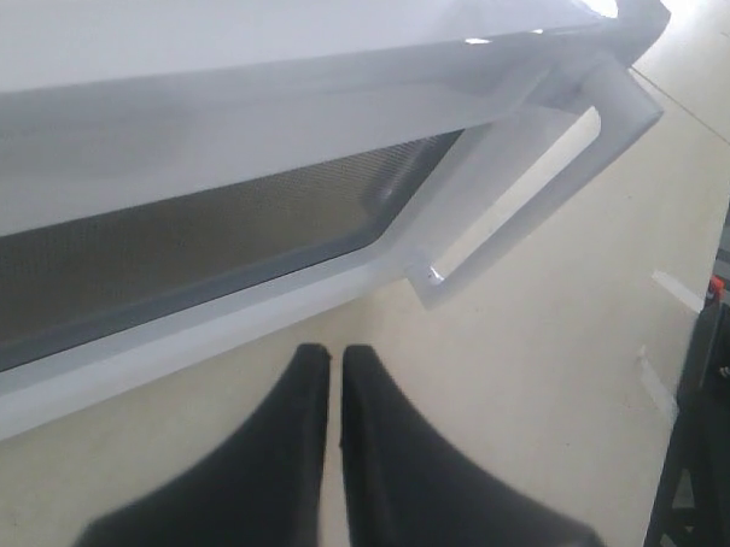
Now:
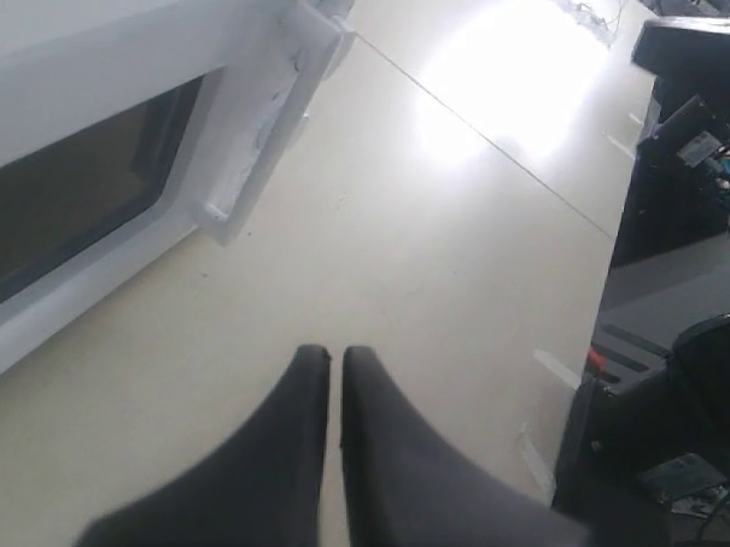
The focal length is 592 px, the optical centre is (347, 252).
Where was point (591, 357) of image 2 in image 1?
[713, 282]
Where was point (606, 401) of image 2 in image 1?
out of view
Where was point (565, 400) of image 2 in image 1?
[686, 323]
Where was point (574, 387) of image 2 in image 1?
[697, 310]
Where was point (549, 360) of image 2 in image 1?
[669, 282]
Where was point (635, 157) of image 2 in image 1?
out of view
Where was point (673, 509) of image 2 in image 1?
out of view
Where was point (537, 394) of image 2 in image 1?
[656, 317]
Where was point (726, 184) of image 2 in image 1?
out of view
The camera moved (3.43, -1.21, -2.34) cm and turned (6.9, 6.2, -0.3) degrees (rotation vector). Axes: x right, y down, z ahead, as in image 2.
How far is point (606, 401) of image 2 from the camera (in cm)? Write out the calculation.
In image 1: out of view, so can't triangulate
Depth by eye ≈ 55.8 cm
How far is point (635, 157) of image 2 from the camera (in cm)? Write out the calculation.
In image 1: out of view, so can't triangulate
Depth by eye ≈ 106.0 cm
